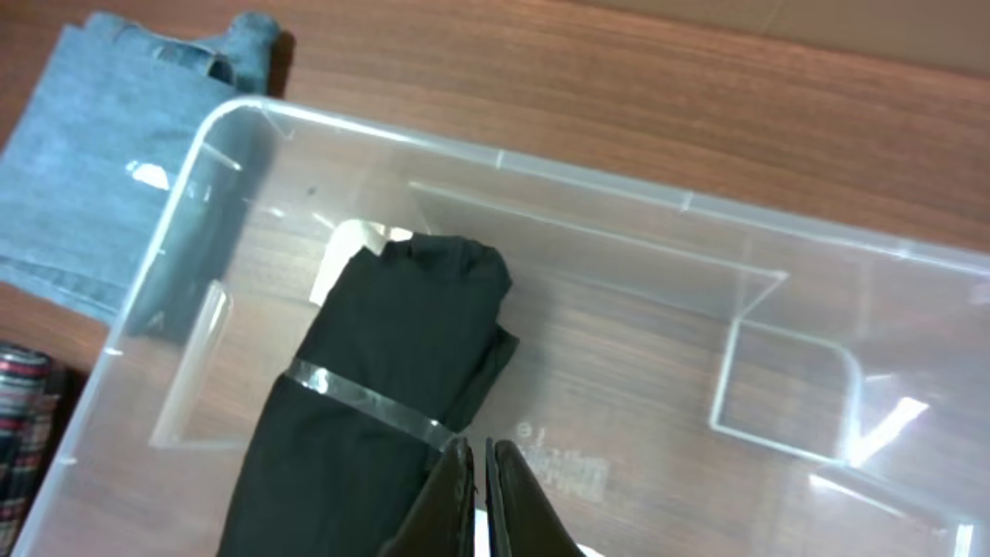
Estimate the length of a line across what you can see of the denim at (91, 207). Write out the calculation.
True size ≈ 20.9 cm
Opposite edges: (47, 298), (173, 40)
Size in the image = √((173 − 47)² + (298 − 40)²) = 287 px
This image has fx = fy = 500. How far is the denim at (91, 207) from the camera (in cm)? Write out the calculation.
Distance from the camera = focal length × true size / size in the image = 500 × 20.9 / 287 = 36.4 cm
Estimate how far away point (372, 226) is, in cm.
37.2
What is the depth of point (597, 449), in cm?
31.6
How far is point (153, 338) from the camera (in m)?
0.262
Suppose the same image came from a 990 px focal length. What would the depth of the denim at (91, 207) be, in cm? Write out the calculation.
Distance from the camera = focal length × true size / size in the image = 990 × 20.9 / 287 = 72.1 cm
